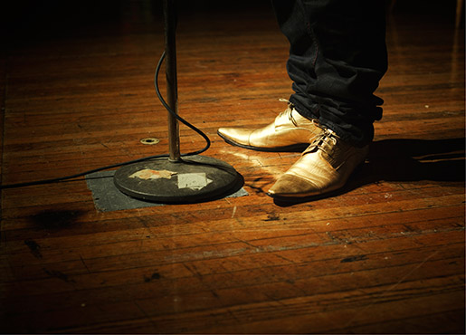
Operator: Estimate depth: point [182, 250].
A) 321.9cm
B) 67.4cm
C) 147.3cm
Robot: C)
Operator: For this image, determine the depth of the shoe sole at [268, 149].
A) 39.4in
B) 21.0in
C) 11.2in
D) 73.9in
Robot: D)
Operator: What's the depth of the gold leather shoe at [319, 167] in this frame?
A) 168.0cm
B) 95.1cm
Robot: A)
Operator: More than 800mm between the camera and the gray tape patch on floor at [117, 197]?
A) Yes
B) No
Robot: A)
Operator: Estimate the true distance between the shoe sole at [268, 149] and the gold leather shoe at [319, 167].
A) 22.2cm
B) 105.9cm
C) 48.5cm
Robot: A)
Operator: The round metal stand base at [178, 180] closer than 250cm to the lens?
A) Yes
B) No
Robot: A)
